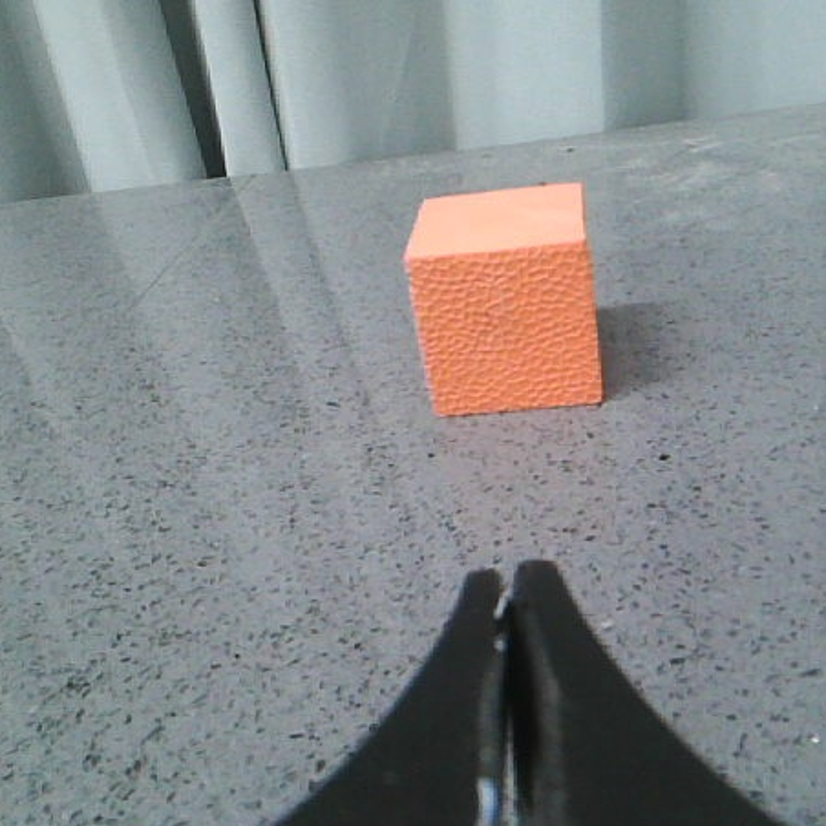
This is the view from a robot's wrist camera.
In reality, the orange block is 5.8 cm wide.
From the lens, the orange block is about 29.3 cm away.
